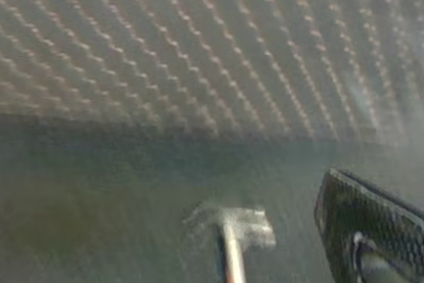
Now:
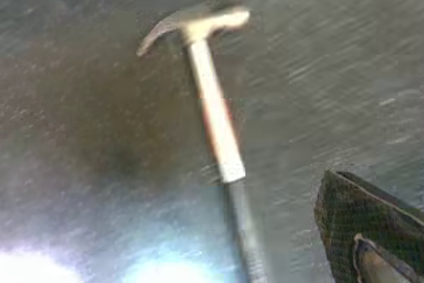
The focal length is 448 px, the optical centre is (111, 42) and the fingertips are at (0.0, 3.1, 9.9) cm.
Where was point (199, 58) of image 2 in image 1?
[233, 252]
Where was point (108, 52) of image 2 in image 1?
[155, 213]
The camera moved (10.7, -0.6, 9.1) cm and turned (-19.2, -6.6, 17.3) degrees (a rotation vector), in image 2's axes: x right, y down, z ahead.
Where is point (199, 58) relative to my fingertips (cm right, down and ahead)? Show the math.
Same point in image 1: (233, 252)
Lens distortion: small
Without the rotation = (233, 252) rotated by (19.2, 6.6, -17.3) degrees = (312, 45)
Shift in x = 312 - 199 = 113 px
Pixels from centre = 312 - 111 = 201 px
Depth = (focal length * move right - pixels from centre * move ahead) / shift = (448 * 10.7 - 201 * 9.1) / 113 = (4793.6 - 1829.1) / 113 = 2964.5 / 113 = 26.2 cm
Right of the camera = (x - centre x) * depth / focal length = (199 - 111) * 26.2 / 448 = 5.1 cm
Down from the camera = (y - centre y) * depth / focal length = (58 - 42) * 26.2 / 448 = 0.9 cm
Offset = (right, down, depth) - fingertips = (5.1, 0.9, 26.2) - (0.0, 3.1, 9.9) = (5.1, -2.2, 16.3) cm
Would the fingertips close on that exact spot? no
